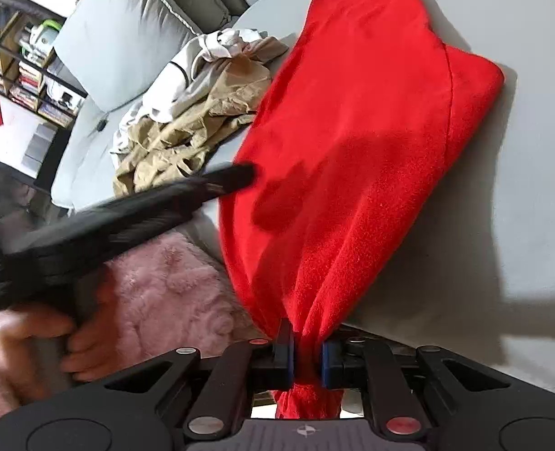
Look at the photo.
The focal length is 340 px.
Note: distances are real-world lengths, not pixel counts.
[request] Please give distance of point column 331, row 124 from point column 512, row 74. Round it. Tell me briefly.
[reply] About 16 centimeters apart.
[request] Depth-wise, point column 209, row 81 or point column 512, row 74: which comes first? Answer in a sentence.
[reply] Point column 512, row 74 is in front.
[request] Which of these two is further from the camera: point column 190, row 211, point column 342, row 124? Answer in a sentence.
[reply] Point column 342, row 124 is the more distant one.
